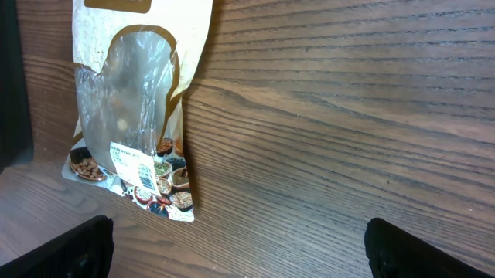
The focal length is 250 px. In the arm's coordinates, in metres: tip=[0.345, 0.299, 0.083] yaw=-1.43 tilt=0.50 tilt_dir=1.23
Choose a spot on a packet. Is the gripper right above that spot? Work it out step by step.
Packet: pixel (140, 38)
Spot straight below the gripper: (302, 164)
Gap right in the image ≈ -0.114 m
Gap up in the image ≈ 0.086 m
Image right, in the arm's axes = (cos(yaw), sin(yaw)) = (cos(-1.43), sin(-1.43)) = (0.140, -0.990)
Image up, in the arm's axes = (-sin(yaw), cos(yaw)) = (0.990, 0.140)
Move = gap right × image right + gap up × image up = -0.114 × (0.140, -0.990) + 0.086 × (0.990, 0.140) = (0.069, 0.125) m
Target = tip + move = (0.345, 0.299) + (0.069, 0.125) = (0.414, 0.424) m
Length of the move = √(0.069² + 0.125²) = 0.143 m
Lined up (within 0.02 m)? 0.143 ≥ 0.02, so no
